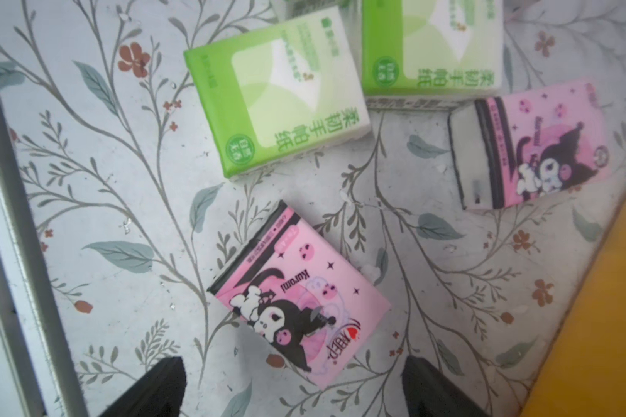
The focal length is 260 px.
How far ahead of the fingertips, in the direction they point, is the green packet near (276,81)?
Along where the gripper points, the separation between its tips and the green packet near (276,81) is 2.6 inches.
what correction lines the end effector up with the pink cartoon tissue packet near (289,285)? horizontal and vertical
Aiming the tool tip at the pink cartoon tissue packet near (289,285) without moving forward requires 0.1 inches left and 0.5 inches up.
Which way is the green packet near (276,81) from the fingertips, left or right, and how far?
The left-right offset of the green packet near (276,81) with respect to the end effector is 0.3 inches left.
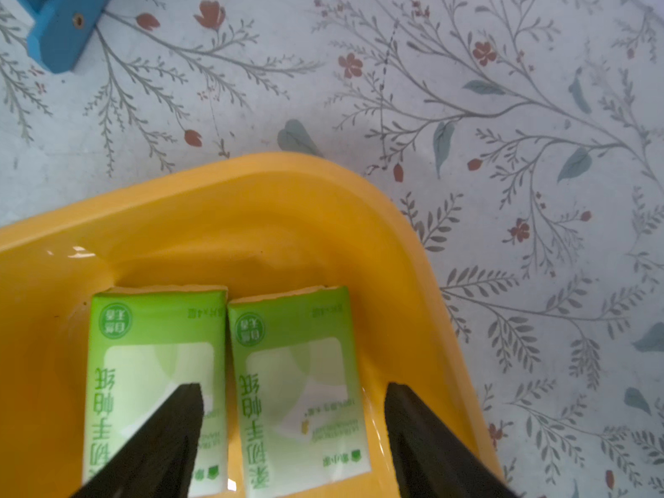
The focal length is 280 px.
How far ahead of the fingertips, in the direction they point, is the green packet near (300,399)?
Along where the gripper points, the separation between its tips and the green packet near (300,399) is 0.6 inches.
Which way is the green packet near (300,399) from the fingertips, left or right, and how far?
The left-right offset of the green packet near (300,399) with respect to the end effector is 0.1 inches right.
